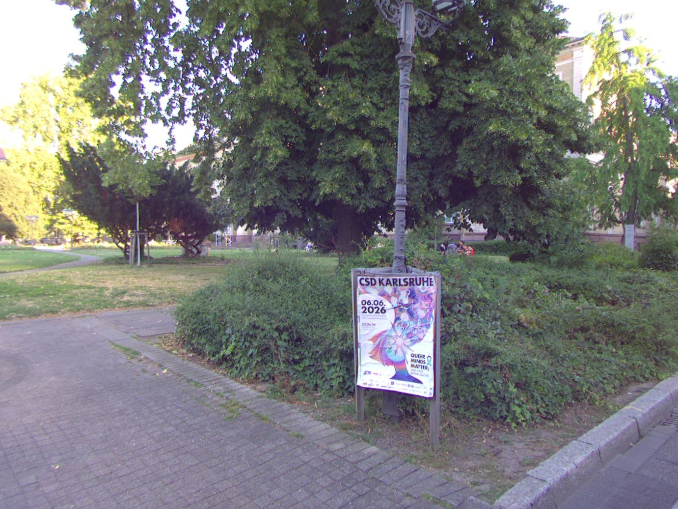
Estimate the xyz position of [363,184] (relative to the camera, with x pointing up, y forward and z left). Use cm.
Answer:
(154, 1116, -55)

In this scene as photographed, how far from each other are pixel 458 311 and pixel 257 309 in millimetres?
2315

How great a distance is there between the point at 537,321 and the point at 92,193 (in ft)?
57.0

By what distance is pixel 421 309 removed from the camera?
5.23 m

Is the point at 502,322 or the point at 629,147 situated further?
the point at 629,147

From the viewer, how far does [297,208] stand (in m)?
14.2

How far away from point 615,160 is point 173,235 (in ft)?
99.1

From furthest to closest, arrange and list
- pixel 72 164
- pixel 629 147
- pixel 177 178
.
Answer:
pixel 629 147 → pixel 177 178 → pixel 72 164

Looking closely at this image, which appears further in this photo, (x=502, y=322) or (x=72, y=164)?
(x=72, y=164)

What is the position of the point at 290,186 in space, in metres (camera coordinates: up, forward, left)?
(1.63, 12.16, 1.22)

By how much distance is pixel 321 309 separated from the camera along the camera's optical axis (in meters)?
5.41

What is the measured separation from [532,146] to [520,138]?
1.27ft

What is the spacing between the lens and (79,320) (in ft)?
26.0

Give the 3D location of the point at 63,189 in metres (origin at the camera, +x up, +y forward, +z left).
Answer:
(2.71, 20.56, 12.01)

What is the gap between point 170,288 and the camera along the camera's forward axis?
10939mm

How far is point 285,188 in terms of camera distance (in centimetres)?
1206

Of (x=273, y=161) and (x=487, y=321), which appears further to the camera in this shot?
(x=273, y=161)

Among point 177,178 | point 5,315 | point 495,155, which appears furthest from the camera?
point 177,178

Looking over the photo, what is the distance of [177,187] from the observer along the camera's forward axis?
21672 millimetres

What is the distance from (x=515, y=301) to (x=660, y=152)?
105 ft

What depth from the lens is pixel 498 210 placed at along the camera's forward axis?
1131 cm

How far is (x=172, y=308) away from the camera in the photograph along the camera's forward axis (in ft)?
21.1

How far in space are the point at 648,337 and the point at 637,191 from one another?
3431 centimetres
